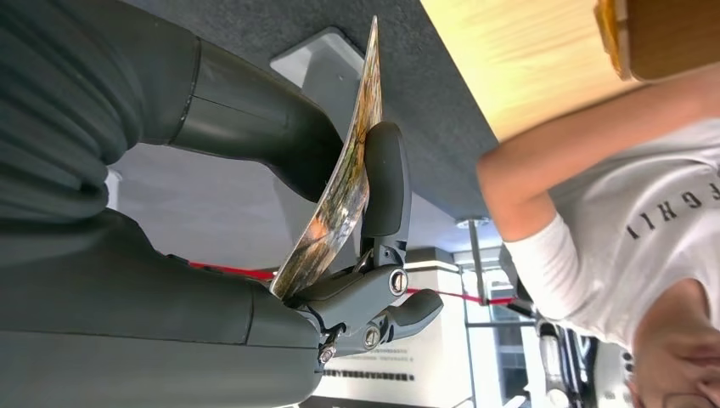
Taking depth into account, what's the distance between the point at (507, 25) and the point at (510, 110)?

0.145 m

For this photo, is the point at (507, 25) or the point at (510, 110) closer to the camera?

The point at (507, 25)

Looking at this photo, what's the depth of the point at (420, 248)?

5.606 m

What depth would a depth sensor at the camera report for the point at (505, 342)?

5.668 m

